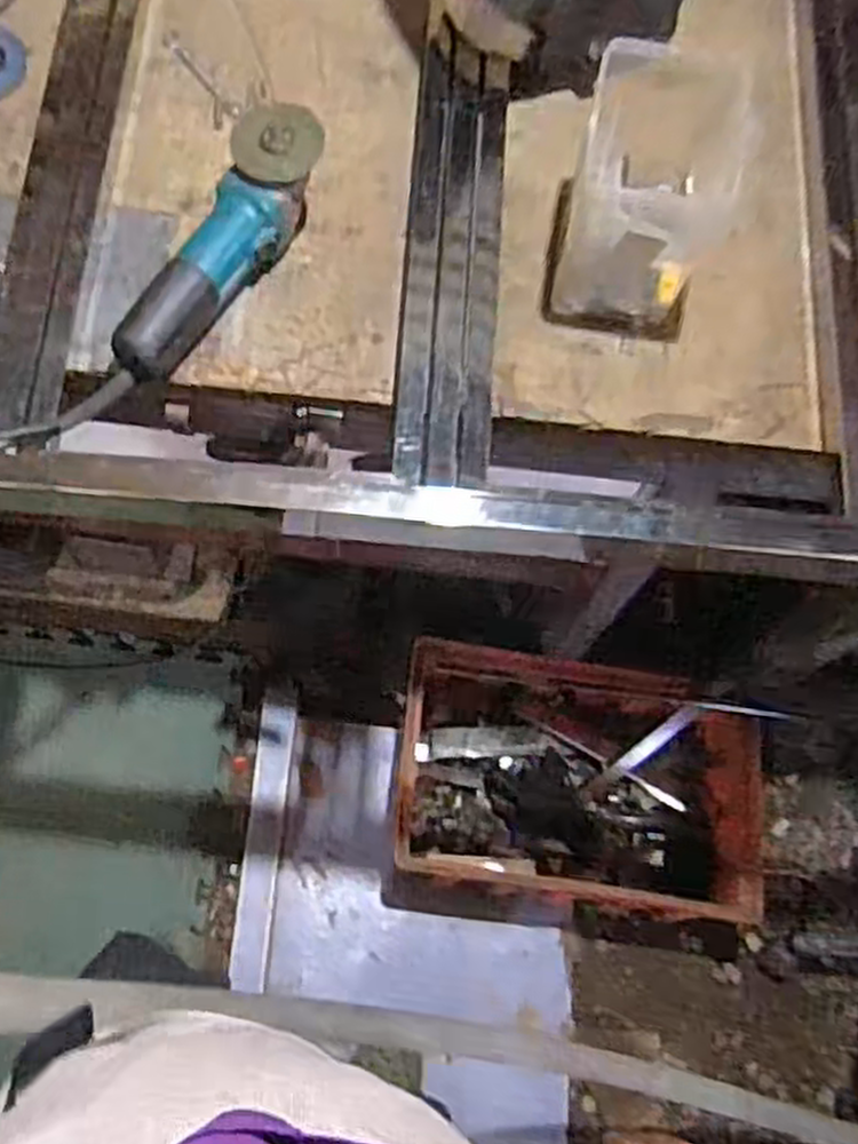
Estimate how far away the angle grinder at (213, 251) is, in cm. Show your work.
Opposite edges: (307, 108), (146, 386)
Physical size ≈ 30.4 cm
Size in pixels = sqrt((307 - 146)^2 + (386 - 108)^2) = 321 px
Focal length ≈ 910 px
Distance = focal length * physical size / size in pixels = 910 * 30.4 / 321 = 86.2 cm
